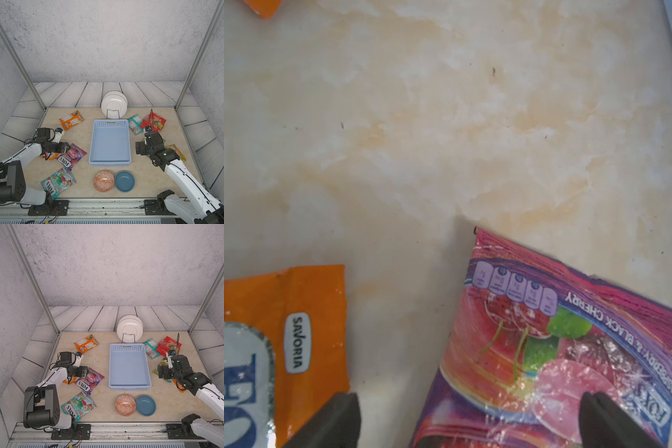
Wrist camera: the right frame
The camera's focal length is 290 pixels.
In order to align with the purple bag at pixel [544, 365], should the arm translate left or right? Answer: Looks like right.
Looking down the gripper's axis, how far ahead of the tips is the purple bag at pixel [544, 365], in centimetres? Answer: Something like 3.0 cm.
